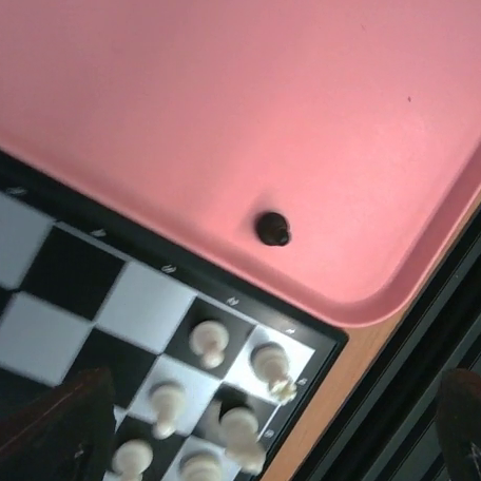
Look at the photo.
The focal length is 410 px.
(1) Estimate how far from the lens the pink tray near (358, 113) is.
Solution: 19.1cm
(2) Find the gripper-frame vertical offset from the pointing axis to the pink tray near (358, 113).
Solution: up 4.7cm
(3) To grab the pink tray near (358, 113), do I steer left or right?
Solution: right
